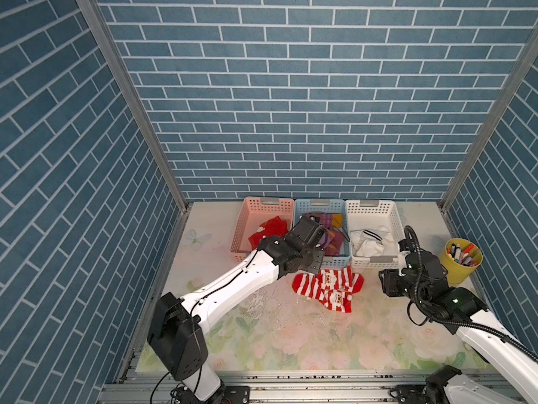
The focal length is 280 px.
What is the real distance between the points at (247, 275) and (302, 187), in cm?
74.6
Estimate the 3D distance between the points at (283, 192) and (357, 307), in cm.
58.2
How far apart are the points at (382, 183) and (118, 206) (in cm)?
96.9
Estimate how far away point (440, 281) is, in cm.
58.1
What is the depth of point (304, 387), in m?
0.787
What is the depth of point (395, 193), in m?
1.239
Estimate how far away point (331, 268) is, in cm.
100.7
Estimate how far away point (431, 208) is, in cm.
124.0
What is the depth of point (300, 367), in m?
0.810
